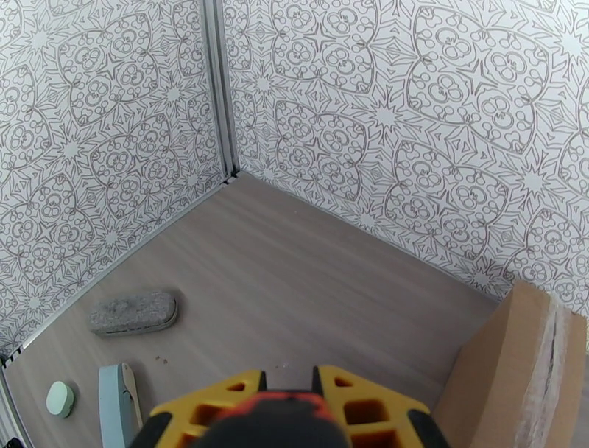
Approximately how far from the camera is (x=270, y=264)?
50.4cm

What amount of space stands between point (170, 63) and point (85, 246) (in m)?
0.384

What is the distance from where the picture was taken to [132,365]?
366 mm

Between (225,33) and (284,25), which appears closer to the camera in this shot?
(284,25)

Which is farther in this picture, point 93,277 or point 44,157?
point 93,277

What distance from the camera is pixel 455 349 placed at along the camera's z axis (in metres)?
0.374

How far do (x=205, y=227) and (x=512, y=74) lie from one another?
56.4 cm

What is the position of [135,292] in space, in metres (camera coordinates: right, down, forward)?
(-0.259, 0.112, 0.460)

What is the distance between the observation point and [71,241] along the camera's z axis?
18.32 inches

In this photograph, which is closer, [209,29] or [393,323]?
[393,323]

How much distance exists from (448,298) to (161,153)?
587 millimetres

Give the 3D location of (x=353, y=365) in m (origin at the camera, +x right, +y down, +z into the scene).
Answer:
(0.084, 0.186, 0.373)

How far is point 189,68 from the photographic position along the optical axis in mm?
520

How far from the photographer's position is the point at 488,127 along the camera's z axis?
329 millimetres

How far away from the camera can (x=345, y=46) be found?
15.53 inches

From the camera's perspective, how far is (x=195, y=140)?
0.620 m

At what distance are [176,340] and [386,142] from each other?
43.5 cm

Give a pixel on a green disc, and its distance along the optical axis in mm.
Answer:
(60, 397), 284 mm
